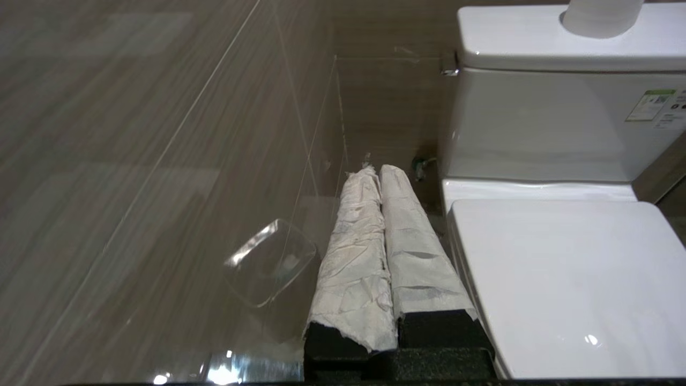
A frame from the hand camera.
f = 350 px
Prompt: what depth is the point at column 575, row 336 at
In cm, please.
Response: It's 55.8 centimetres away.

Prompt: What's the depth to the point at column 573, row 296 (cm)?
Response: I'd estimate 60.4 centimetres.

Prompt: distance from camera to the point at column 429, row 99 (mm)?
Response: 930 millimetres, roughly.

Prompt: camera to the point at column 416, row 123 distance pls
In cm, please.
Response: It's roughly 100.1 centimetres from the lens.

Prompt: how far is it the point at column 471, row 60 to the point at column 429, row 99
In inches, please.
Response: 14.4 inches

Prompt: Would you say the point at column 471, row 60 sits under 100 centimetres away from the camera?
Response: yep

